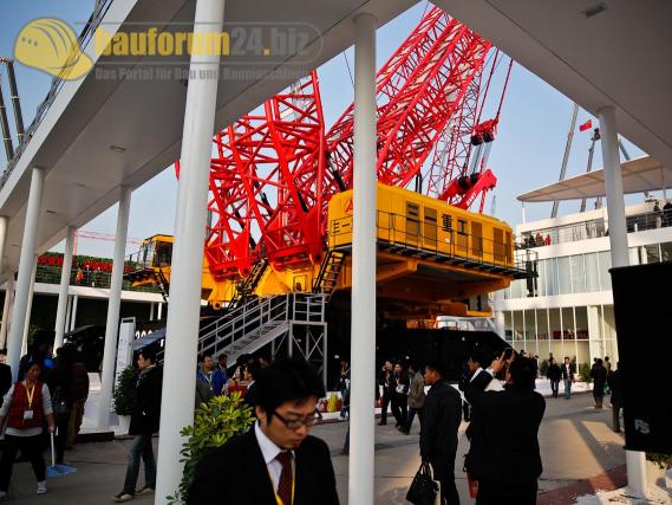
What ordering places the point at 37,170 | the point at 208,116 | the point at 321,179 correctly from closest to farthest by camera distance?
the point at 208,116 < the point at 37,170 < the point at 321,179

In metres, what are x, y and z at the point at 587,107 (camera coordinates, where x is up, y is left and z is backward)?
(2.25, -3.90, -7.44)

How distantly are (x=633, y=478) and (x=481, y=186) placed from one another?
22.8 m

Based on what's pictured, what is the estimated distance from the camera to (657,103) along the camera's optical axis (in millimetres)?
7317

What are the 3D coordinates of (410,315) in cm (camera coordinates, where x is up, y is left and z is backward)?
(-344, -411, -2673)

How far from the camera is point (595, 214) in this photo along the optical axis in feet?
127

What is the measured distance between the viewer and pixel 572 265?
3560 cm

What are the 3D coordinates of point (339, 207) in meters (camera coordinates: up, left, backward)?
(1.65, -0.14, -17.96)

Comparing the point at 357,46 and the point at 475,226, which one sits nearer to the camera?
the point at 357,46

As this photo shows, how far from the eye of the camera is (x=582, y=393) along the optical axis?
2410 cm

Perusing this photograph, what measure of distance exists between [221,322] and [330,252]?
23.5 feet

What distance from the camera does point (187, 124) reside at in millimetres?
4288

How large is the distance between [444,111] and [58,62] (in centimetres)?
2376

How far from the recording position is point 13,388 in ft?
19.8

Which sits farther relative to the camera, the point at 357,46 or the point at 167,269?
the point at 167,269

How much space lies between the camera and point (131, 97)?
745 centimetres

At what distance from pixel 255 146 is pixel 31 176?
13.2m

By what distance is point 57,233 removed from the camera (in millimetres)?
17164

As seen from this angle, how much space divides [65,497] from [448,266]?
16107mm

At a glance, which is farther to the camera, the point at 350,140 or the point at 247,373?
the point at 350,140

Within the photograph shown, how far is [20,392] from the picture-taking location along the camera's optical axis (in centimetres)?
601

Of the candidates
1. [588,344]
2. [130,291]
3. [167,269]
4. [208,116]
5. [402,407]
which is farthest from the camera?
[130,291]

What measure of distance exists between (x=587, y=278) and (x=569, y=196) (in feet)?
29.6
